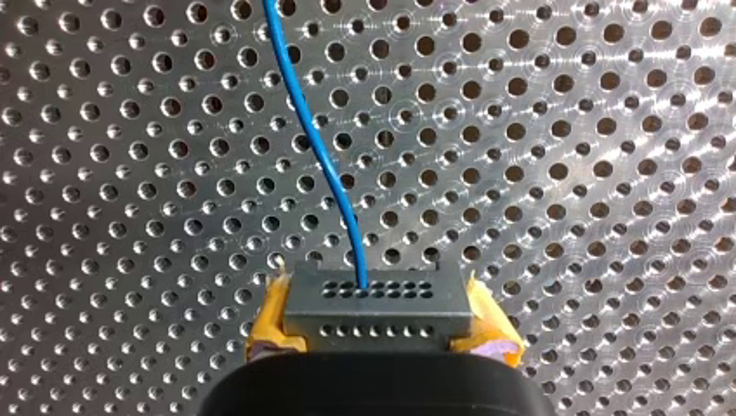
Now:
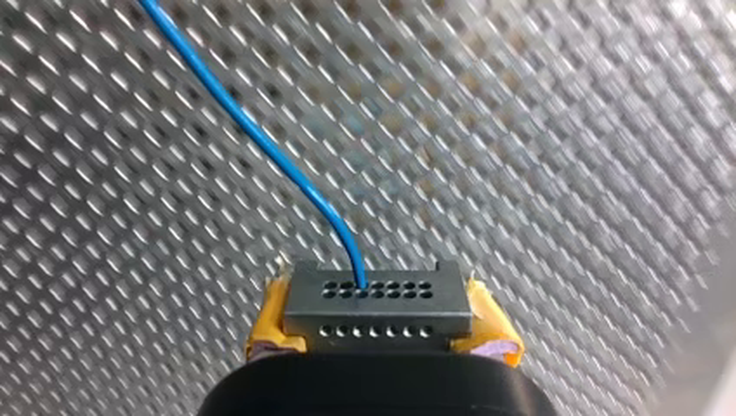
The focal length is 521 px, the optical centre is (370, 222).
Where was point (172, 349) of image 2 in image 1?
out of view
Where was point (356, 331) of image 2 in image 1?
moved
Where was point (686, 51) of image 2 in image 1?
out of view
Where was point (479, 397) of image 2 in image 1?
on the gripper
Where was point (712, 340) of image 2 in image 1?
out of view
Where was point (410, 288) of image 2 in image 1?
on the gripper
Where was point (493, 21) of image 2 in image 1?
out of view
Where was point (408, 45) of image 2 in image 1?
out of view
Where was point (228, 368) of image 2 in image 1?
out of view
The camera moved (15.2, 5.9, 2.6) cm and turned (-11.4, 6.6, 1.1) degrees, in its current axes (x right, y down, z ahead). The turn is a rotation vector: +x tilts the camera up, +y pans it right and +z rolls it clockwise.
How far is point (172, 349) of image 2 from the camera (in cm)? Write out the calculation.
Match in image 1: out of view, so can't triangulate
Depth ≈ 34.7 cm
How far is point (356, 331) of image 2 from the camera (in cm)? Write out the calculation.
Match in image 1: it moved, so can't triangulate
Depth ≈ 11.6 cm
